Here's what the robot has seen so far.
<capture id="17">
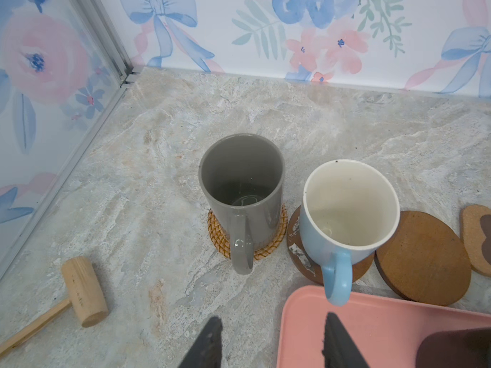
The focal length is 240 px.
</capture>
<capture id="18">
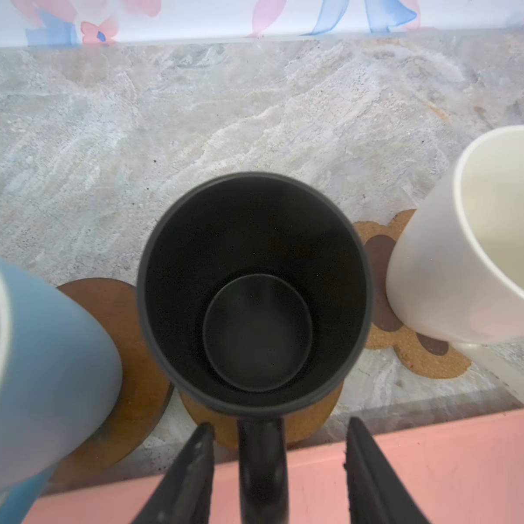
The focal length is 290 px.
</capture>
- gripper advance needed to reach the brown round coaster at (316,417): 56 mm
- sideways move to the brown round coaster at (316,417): 25 mm to the right
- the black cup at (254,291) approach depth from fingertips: 80 mm
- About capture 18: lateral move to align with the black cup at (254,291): 10 mm to the left
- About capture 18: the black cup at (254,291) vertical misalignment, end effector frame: 4 mm up
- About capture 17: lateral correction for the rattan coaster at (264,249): 2 mm to the left
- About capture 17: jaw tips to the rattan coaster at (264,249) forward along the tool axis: 177 mm
